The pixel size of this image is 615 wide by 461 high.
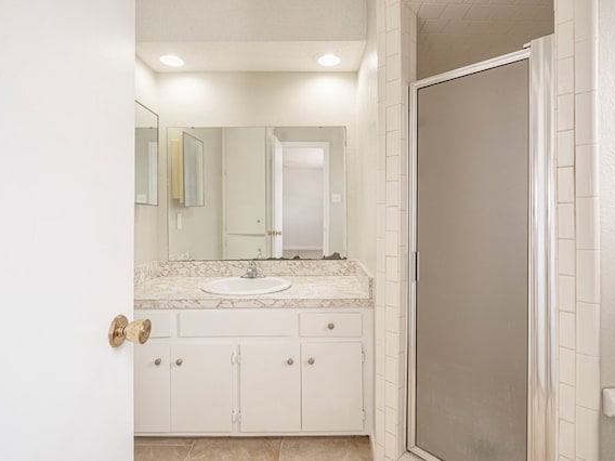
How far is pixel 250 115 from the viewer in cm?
260

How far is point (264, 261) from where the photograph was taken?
2.59m

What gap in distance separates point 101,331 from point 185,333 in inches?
51.0

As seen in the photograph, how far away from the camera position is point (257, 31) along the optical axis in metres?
2.15

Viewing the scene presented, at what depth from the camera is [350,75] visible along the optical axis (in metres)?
2.56

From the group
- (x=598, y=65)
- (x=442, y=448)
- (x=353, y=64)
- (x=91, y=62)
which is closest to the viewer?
(x=91, y=62)

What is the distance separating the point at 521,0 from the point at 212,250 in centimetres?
222

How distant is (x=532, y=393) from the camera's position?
1.30 meters

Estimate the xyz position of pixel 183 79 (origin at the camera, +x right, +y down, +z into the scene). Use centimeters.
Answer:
(-86, -105, 258)

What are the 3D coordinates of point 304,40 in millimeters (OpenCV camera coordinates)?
(-15, -1104, 2140)

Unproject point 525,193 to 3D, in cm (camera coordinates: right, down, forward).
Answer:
(79, -14, 132)

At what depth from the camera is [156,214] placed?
2588mm

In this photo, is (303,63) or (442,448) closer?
(442,448)

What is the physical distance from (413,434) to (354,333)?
521 mm

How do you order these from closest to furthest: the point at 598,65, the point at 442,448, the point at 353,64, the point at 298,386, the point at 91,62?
the point at 91,62, the point at 598,65, the point at 442,448, the point at 298,386, the point at 353,64

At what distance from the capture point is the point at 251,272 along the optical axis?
241cm

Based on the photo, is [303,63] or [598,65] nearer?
[598,65]

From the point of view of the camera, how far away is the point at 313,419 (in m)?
1.94

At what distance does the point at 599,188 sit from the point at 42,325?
1398 millimetres

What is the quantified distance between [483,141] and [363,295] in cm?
96

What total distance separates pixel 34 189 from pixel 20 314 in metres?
0.17

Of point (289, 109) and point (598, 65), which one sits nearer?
point (598, 65)

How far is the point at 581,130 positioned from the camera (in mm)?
1106
